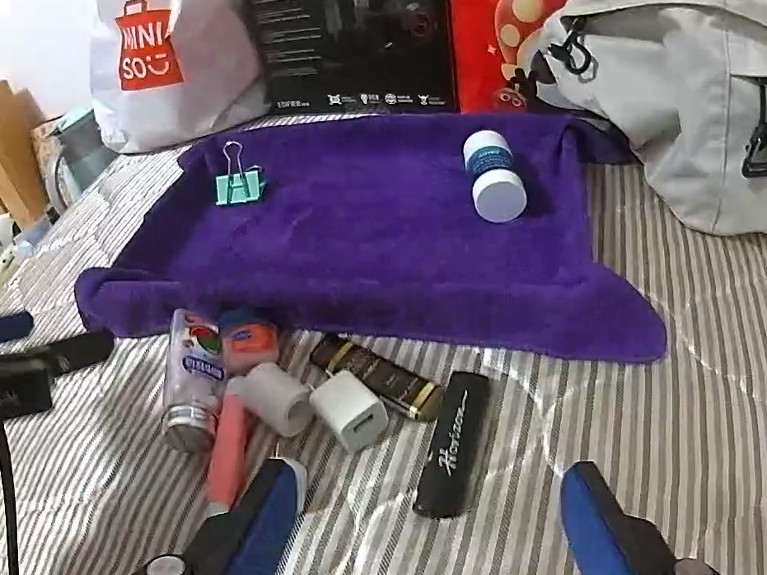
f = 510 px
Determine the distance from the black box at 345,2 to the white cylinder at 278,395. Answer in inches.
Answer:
14.9
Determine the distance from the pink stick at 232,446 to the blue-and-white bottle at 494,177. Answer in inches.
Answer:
9.2
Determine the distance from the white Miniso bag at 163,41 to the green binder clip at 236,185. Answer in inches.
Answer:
7.5
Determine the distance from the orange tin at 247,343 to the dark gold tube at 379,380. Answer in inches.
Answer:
3.3
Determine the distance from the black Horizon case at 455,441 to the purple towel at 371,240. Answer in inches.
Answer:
6.7
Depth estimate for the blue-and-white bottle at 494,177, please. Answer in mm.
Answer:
325
